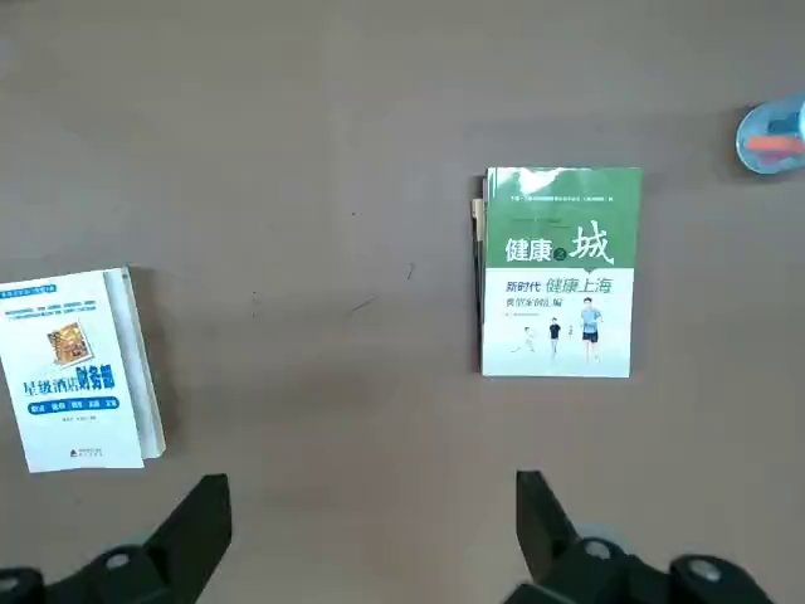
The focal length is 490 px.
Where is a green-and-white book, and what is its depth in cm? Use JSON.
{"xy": [557, 269], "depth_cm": 55.3}
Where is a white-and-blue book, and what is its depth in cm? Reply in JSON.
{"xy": [83, 370], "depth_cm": 57.2}
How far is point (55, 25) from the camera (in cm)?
56.1
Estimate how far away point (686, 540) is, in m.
0.636
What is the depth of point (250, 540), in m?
0.638
